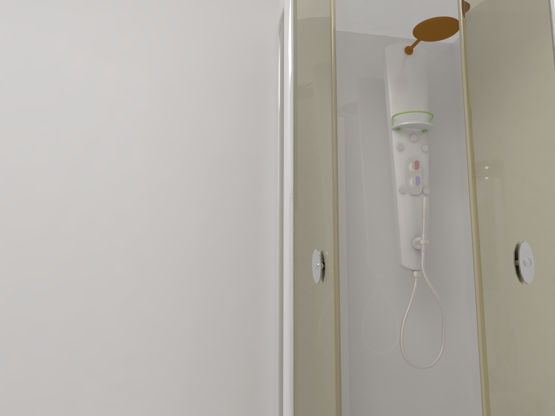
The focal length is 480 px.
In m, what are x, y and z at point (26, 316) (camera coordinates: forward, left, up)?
(1.80, 0.94, -0.41)

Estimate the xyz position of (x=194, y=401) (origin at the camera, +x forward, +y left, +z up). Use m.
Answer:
(1.87, 0.32, -0.75)

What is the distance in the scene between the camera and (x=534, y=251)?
1.24m

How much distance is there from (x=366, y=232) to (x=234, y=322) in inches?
26.8

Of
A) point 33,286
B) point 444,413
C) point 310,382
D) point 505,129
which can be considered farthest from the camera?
point 444,413

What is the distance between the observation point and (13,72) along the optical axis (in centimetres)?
193

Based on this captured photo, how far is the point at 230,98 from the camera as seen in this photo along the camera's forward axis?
2089mm

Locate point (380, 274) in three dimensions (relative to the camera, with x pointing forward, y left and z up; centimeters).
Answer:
(207, -45, -29)

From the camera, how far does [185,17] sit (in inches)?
82.9

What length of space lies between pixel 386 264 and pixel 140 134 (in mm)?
1181

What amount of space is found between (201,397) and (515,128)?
1459 millimetres

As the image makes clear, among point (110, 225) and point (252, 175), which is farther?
point (252, 175)

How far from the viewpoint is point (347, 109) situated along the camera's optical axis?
7.10ft

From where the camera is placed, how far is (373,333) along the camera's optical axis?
2.02 metres

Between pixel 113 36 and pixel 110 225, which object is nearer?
pixel 110 225

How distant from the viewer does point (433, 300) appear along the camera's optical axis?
6.90 feet

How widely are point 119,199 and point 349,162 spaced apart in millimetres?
989

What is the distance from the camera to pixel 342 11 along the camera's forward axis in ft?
6.76

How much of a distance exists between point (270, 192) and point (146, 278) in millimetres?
619

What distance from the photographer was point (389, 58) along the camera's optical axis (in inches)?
80.3

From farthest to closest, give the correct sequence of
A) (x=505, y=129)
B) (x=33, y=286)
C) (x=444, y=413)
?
(x=444, y=413) > (x=33, y=286) > (x=505, y=129)

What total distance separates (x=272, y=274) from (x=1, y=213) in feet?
3.53

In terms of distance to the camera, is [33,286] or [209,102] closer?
[33,286]
